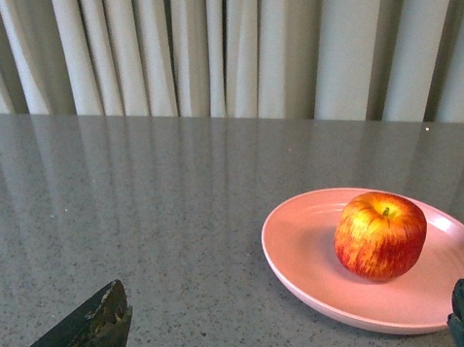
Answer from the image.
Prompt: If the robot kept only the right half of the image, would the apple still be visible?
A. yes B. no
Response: A. yes

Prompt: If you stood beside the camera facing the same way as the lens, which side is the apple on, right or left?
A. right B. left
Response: A. right

